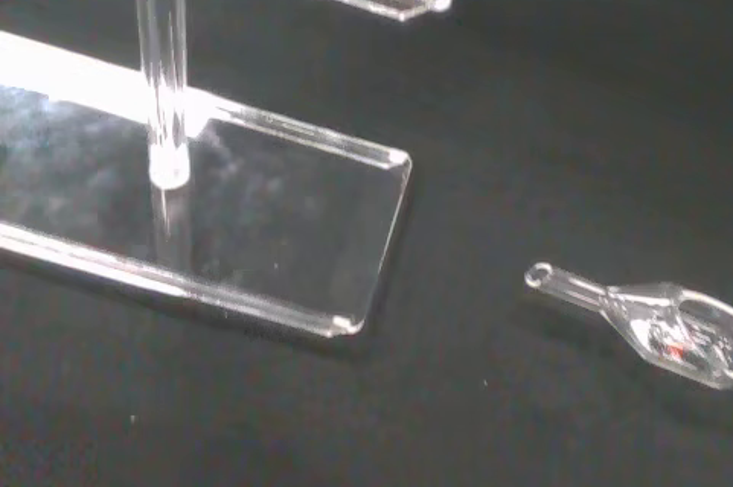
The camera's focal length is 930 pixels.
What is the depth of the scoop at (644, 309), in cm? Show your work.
Physical size ≈ 3.1 cm
Edges: (630, 346), (656, 283)
Size in the image = √((656 - 630)² + (346 - 283)²) = 68 px
Distance = focal length × physical size / size in the image = 930 × 3.1 / 68 = 42.4 cm
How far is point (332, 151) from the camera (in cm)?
44.6
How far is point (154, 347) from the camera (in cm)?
37.0
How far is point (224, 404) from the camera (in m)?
0.36
